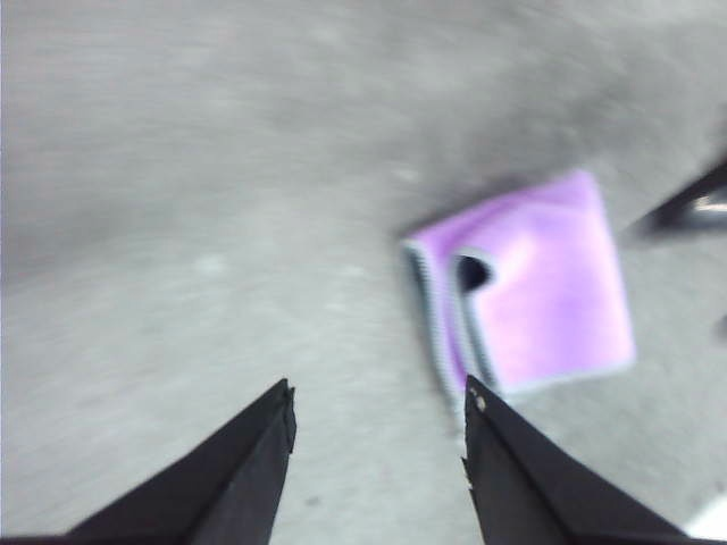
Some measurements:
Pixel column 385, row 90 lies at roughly 30.9 centimetres from the camera.
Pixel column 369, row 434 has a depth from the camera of 29.9 centimetres.
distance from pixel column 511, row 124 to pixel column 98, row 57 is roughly 24.1 centimetres
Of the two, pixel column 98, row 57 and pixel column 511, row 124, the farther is pixel column 511, row 124.
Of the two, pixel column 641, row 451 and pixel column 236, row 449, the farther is pixel column 641, row 451.
